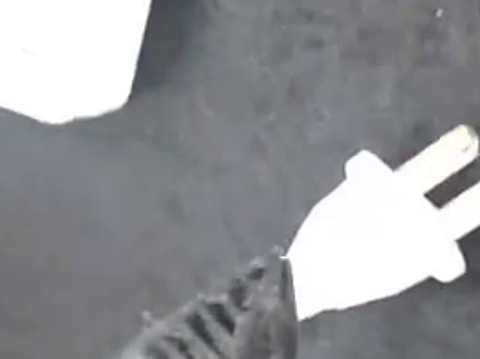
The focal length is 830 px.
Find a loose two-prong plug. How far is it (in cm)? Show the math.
Pixel: (394, 224)
Endpoints: (387, 165), (419, 283)
Size in the image = √((419 − 387)² + (283 − 165)²) = 122 px
True size ≈ 2.0 cm
Distance = focal length × true size / size in the image = 830 × 2.0 / 122 = 13.6 cm
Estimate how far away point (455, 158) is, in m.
0.13
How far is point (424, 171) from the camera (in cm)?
13.4
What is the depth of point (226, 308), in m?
0.11
